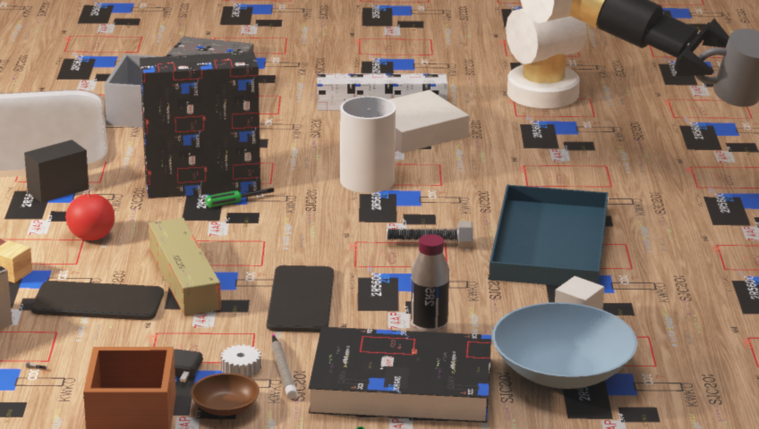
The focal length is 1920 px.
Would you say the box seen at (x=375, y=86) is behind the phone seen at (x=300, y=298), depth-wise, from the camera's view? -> Yes.
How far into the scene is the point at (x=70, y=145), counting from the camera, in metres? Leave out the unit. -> 2.69
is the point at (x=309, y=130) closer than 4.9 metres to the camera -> Yes.
